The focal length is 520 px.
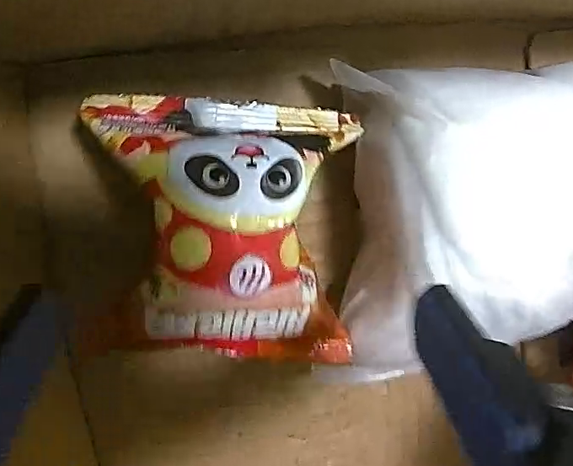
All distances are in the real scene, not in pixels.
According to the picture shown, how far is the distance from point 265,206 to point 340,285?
77mm

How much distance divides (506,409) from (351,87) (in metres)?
0.112

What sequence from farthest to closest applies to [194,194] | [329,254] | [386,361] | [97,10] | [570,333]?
1. [570,333]
2. [329,254]
3. [386,361]
4. [194,194]
5. [97,10]

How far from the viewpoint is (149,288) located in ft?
0.457

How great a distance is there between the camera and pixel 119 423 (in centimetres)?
19.9

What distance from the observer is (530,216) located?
0.493 ft

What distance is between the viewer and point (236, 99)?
6.96 inches

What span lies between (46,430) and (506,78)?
190mm

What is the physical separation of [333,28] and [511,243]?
9.7 centimetres

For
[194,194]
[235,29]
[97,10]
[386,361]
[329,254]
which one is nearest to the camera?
[97,10]

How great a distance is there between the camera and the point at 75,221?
17.6 cm

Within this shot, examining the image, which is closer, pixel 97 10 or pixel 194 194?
pixel 97 10

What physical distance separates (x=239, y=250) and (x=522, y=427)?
8.2 cm

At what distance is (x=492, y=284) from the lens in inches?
6.05

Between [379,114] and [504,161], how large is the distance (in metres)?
0.041

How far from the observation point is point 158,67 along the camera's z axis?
6.64 inches

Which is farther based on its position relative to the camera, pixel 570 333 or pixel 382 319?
pixel 570 333

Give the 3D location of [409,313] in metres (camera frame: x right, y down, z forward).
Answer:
(0.039, 0.026, 0.159)

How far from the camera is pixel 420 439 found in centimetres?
23.0

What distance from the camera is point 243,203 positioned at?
133 millimetres

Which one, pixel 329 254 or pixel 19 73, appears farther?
pixel 329 254

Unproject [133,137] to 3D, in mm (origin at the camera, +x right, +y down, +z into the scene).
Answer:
(-43, -26, 140)

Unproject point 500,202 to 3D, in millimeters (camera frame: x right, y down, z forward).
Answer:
(64, -7, 147)
